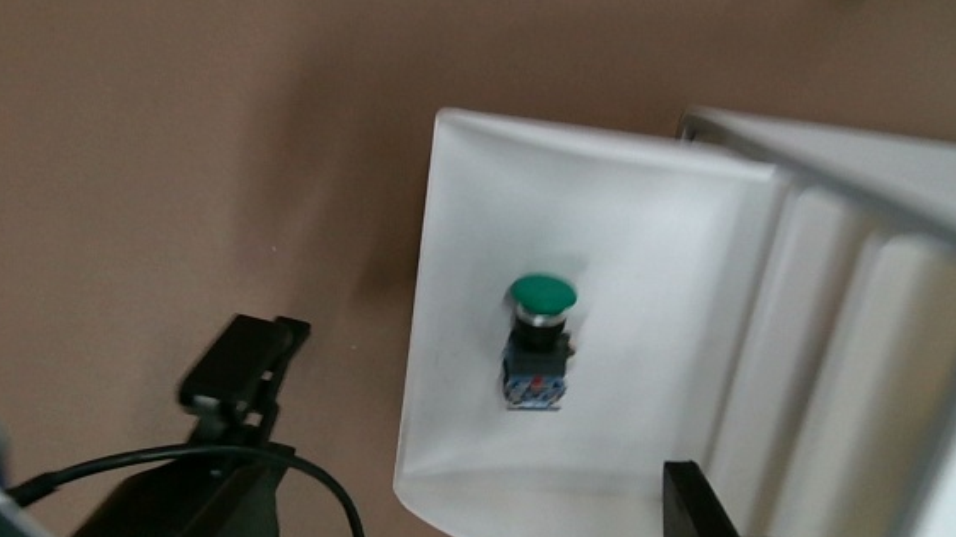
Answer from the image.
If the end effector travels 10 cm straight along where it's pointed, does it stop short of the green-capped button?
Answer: yes
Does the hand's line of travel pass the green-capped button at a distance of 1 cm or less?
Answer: no
